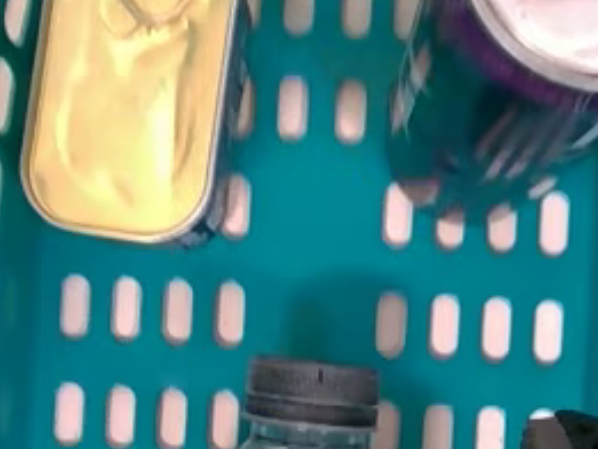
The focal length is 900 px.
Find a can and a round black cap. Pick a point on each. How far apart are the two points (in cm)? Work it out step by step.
Can: at (145, 19), depth ≈ 26.2 cm
Round black cap: at (287, 390), depth ≈ 25.4 cm
Gap in the image plane ≈ 11.7 cm
Depth gap = 26.2 − 25.4 = 0.8 cm
Distance = √(gap in the image plane² + depth gap²) = √(11.7² + 0.8²) = 11.7 cm
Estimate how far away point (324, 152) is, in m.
0.310
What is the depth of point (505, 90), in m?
0.167
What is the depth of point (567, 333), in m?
0.309
